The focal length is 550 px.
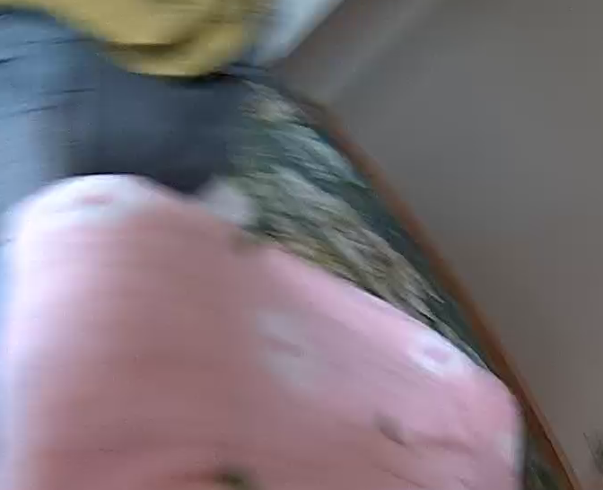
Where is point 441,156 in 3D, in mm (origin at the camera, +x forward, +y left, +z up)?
(2698, -708, 468)

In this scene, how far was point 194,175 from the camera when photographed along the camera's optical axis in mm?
287

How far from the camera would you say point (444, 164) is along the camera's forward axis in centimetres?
266.6

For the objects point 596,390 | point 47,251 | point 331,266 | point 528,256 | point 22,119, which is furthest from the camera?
point 528,256

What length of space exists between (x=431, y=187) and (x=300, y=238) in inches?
88.71

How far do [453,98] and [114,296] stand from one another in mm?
2928

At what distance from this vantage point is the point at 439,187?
2.632 m

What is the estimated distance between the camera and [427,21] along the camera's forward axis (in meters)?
3.191

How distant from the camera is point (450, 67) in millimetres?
2912

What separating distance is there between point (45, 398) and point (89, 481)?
0.078 ft

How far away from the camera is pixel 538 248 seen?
2.147 meters

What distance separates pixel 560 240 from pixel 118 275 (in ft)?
7.370

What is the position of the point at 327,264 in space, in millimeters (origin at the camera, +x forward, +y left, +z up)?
(541, -26, -18)

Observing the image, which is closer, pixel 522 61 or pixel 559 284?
pixel 559 284

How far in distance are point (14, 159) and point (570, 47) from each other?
2863 mm

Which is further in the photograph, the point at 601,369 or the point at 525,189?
the point at 525,189

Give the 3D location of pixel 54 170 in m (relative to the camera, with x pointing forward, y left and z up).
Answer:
(0.201, 0.095, 0.034)

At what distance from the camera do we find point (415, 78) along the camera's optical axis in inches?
120.54

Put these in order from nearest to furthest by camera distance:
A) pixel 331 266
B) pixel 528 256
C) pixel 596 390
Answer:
pixel 331 266 → pixel 596 390 → pixel 528 256

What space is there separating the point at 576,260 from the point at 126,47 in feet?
7.046

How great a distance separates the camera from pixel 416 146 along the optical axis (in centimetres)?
284.2

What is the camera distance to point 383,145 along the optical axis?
3.002 meters

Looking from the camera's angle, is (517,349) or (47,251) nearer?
(47,251)
